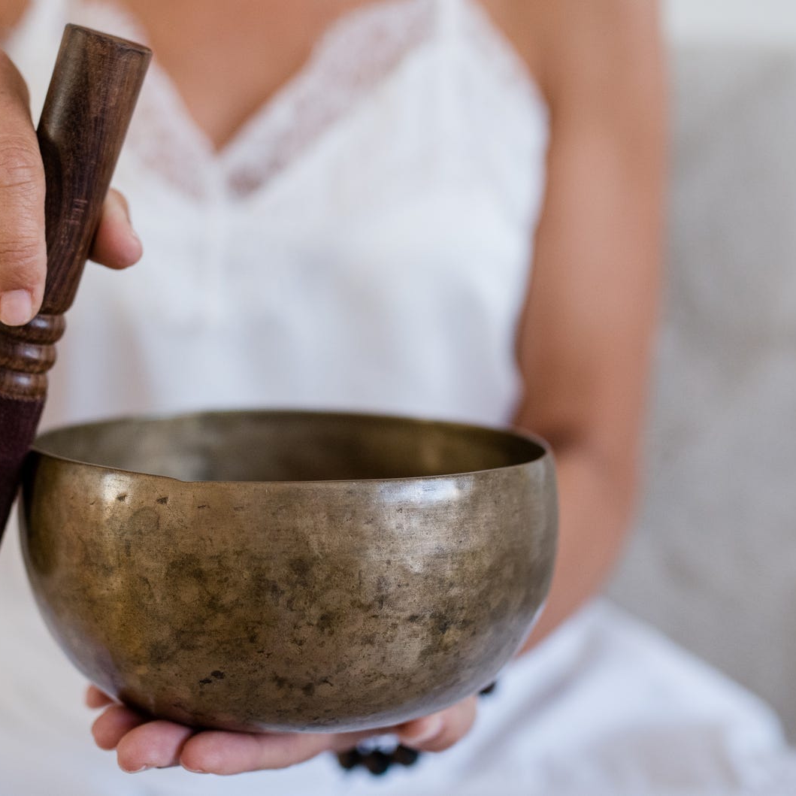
Depth to the wooden mallet, please. (in cm)
approximately 42.9 cm
Whats the length of the singing bowl at (x=287, y=564)
(in cm)
approximately 15.6 cm
What's the length of the vector from the wooden mallet at (x=24, y=351) to the singing bowl at (x=287, y=564)? (in cm)
approximately 10.8 cm
Could you estimate how far the singing bowl at (x=287, y=564) is from the camera? (in cm)
approximately 39.4 cm
